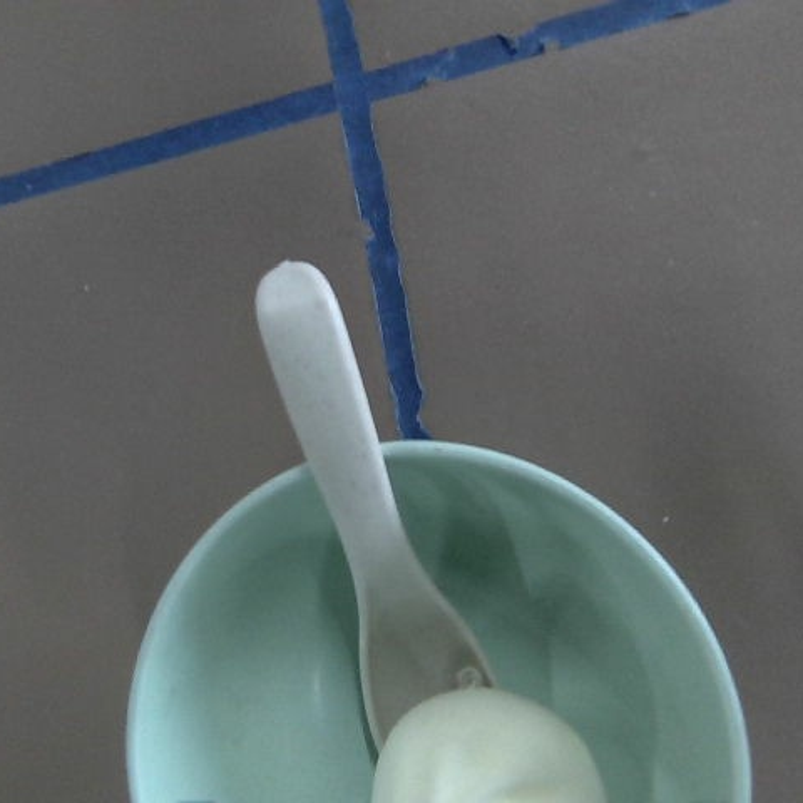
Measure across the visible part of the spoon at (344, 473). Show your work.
Physical size ≈ 13.0 cm
Edge pixels: (269, 273), (428, 696)
Size in the image = √((428 - 269)² + (696 - 273)²) = 452 px
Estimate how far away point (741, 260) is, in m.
0.215
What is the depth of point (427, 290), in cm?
23.2
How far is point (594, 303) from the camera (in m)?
0.222
